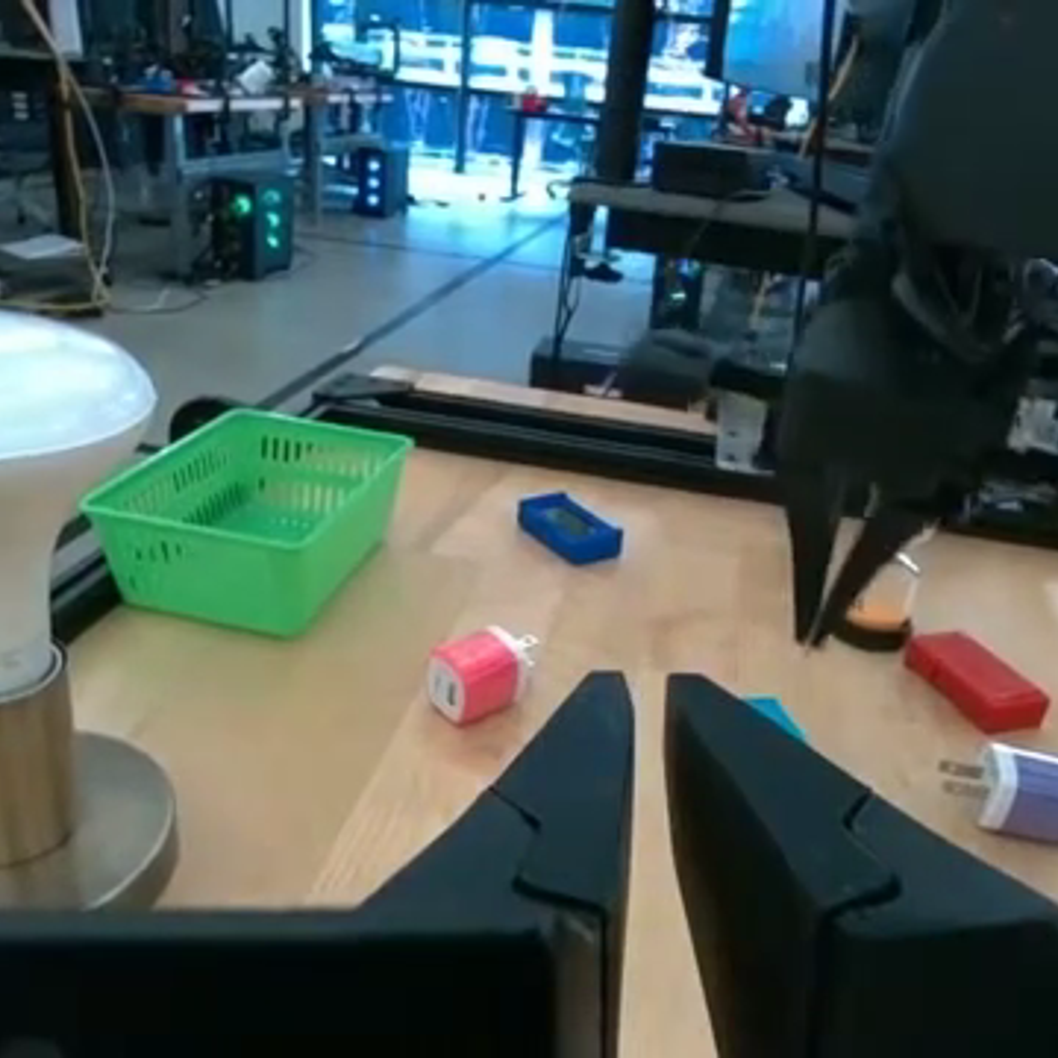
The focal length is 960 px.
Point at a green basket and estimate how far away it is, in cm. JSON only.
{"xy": [248, 545], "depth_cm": 41.8}
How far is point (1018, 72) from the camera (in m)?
0.204
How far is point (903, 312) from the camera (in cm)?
28.1
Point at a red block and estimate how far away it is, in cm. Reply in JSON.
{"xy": [988, 689], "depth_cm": 43.8}
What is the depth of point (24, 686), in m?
0.271
